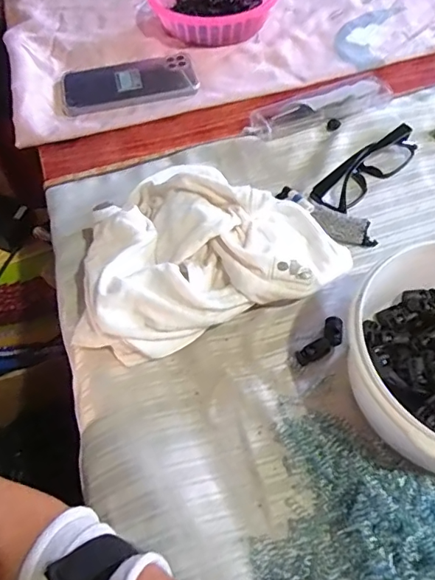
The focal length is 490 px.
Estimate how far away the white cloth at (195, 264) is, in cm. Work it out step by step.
Edge pixels: (72, 342), (325, 232)
Real size ≈ 24.2 cm
Apparent size = √((325 - 72)² + (342 - 232)²) = 276 px
Distance = focal length × real size / apparent size = 490 × 24.2 / 276 = 43.0 cm
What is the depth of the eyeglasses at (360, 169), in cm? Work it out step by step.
Edge pixels: (316, 203), (412, 128)
Real size ≈ 12.1 cm
Apparent size = √((412 - 316)² + (203 - 128)²) = 122 px
Distance = focal length × real size / apparent size = 490 × 12.1 / 122 = 48.6 cm
